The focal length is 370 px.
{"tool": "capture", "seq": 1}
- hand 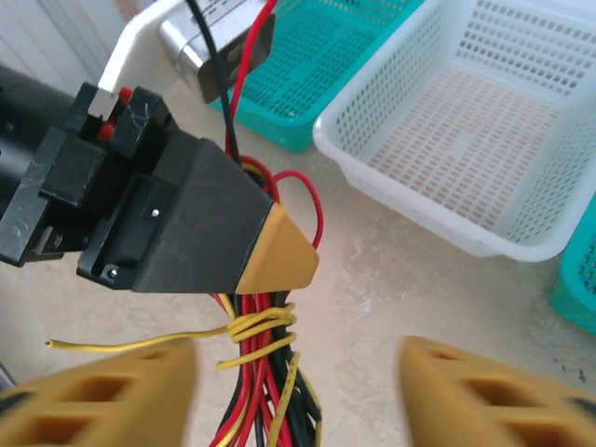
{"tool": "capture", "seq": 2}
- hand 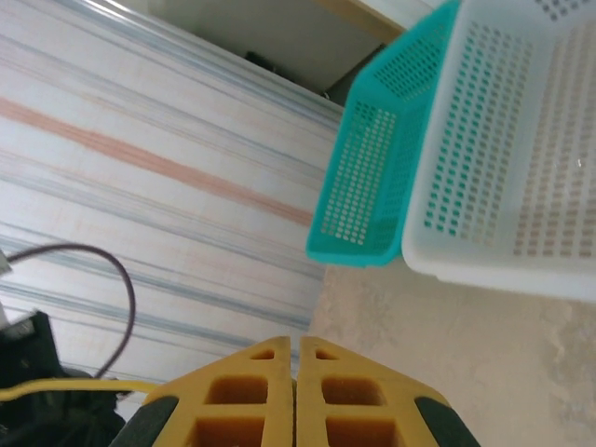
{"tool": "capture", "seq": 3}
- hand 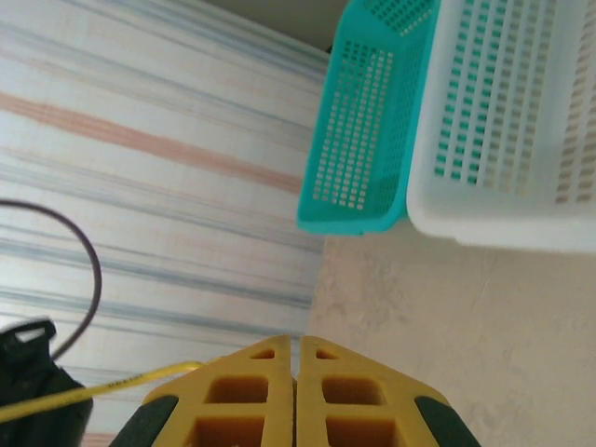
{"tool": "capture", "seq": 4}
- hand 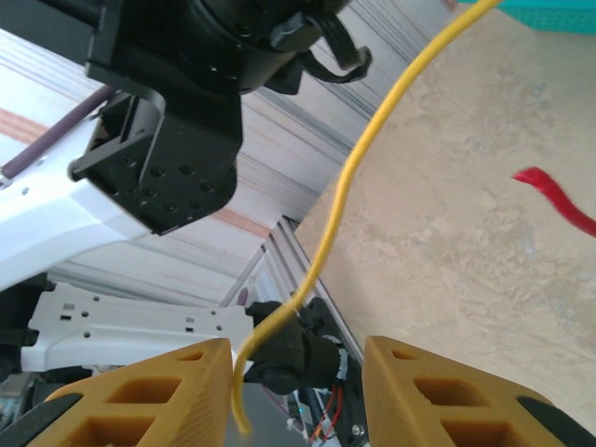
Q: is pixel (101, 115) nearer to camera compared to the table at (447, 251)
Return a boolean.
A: True
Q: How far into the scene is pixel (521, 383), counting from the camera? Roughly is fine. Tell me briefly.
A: The scene depth at pixel (521, 383) is 31 centimetres.
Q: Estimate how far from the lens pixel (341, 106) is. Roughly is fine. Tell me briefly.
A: The distance between the lens and pixel (341, 106) is 64 centimetres.
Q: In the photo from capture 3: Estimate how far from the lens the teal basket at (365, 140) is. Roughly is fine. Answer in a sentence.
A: The range from the camera to the teal basket at (365, 140) is 56 centimetres.
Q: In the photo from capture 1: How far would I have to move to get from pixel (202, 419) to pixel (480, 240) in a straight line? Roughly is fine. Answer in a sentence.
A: In the real scene, pixel (202, 419) and pixel (480, 240) are separated by 32 centimetres, point to point.
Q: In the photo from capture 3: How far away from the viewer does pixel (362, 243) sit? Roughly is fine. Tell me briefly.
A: The scene depth at pixel (362, 243) is 56 centimetres.
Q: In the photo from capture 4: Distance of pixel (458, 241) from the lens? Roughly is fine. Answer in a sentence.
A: Relative to the camera, pixel (458, 241) sits at a depth of 41 centimetres.
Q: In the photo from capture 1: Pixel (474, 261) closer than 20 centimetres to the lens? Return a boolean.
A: False
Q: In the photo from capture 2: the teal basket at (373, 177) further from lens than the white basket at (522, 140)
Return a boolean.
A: True
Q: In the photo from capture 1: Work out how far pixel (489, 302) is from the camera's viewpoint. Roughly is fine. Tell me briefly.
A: The distance from the camera to pixel (489, 302) is 40 centimetres.
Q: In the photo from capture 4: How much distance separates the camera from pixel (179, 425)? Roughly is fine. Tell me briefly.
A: Along the camera's viewing axis, pixel (179, 425) is 6 centimetres out.
